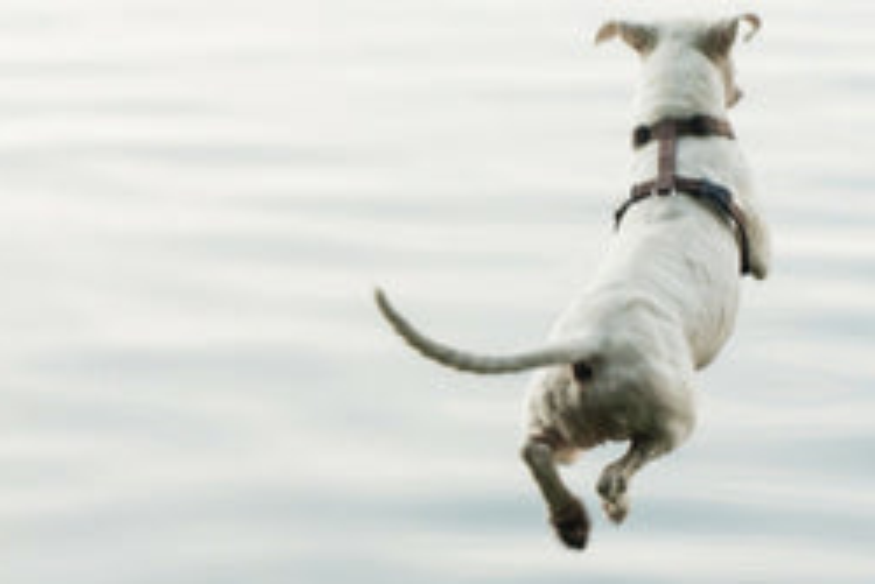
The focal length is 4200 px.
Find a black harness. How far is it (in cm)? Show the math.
Location: (684, 180)
Edge pixels: (649, 127), (757, 274)
Size in pixels = sqrt((757 - 649)^2 + (274 - 127)^2) = 182 px
True size ≈ 17.0 cm
Distance = focal length * true size / size in pixels = 4200 * 17.0 / 182 = 392.3 cm
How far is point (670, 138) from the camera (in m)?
3.93
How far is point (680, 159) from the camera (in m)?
3.90
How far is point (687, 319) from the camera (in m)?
3.72
